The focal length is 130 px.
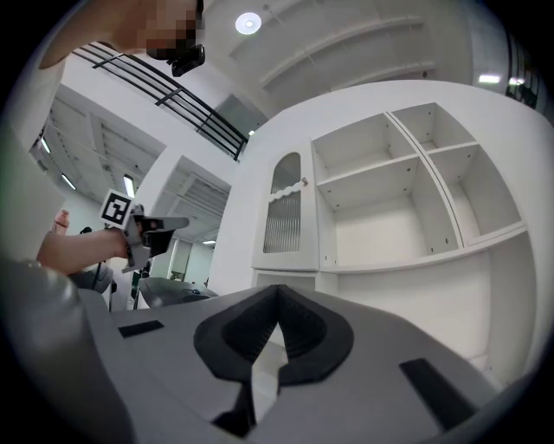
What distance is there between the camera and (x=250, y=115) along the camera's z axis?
13.234 ft

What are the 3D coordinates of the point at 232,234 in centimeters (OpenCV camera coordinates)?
(-45.2, 13.9, 124.6)

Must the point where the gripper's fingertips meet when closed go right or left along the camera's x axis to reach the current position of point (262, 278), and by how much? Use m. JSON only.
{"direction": "left", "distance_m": 0.058}

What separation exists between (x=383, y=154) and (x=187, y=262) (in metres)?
7.790

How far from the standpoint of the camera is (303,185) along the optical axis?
0.519 m

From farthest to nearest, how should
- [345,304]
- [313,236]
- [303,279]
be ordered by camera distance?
[303,279]
[313,236]
[345,304]

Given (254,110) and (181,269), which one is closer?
(254,110)

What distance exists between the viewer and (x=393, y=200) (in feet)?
1.572

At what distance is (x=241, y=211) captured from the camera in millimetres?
1298

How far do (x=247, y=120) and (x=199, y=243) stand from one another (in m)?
6.051

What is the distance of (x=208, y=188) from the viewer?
2208mm

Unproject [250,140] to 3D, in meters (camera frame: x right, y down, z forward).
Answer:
(-0.520, -1.511, 2.209)

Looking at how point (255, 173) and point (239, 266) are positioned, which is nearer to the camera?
point (239, 266)

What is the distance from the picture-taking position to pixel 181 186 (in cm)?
205.1

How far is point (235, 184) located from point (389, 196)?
1.685 m

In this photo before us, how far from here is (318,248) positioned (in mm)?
391

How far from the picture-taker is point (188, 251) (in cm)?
593.6

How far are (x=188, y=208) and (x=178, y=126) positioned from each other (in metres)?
2.071

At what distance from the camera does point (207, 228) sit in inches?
160.71

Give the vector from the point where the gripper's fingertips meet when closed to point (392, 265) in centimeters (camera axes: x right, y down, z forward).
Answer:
(29.9, 6.3, 15.5)

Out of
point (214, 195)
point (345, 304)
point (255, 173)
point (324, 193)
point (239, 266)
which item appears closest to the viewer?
point (345, 304)

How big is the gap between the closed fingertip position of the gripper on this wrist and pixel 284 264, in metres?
0.345

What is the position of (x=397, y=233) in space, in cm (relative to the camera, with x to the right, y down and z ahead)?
(49.7, 5.5, 43.2)

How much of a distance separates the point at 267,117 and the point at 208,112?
1.820 metres

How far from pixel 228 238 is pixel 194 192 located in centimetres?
169.9

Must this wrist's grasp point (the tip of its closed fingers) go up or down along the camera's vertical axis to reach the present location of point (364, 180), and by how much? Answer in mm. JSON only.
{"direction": "up", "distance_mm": 202}

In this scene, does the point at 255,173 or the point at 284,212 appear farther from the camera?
the point at 255,173
